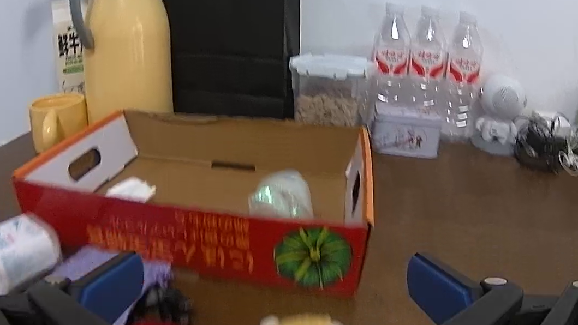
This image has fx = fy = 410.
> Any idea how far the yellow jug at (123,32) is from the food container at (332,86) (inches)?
The vector from the yellow jug at (123,32) to the food container at (332,86) has a length of 12.4 inches.
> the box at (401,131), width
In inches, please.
The estimated width of the box at (401,131) is 2.9 inches.
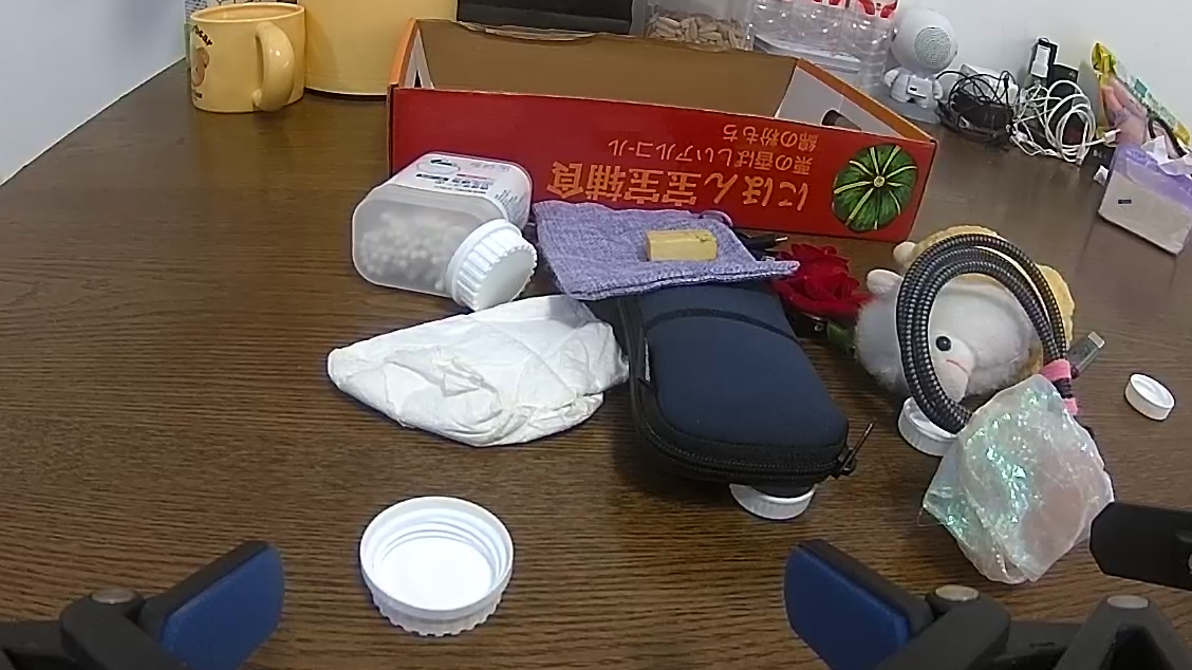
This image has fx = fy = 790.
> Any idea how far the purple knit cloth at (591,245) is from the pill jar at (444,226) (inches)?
The vector from the purple knit cloth at (591,245) to the pill jar at (444,226) has a length of 3.1 inches.
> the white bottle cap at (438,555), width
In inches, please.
The estimated width of the white bottle cap at (438,555) is 1.6 inches.
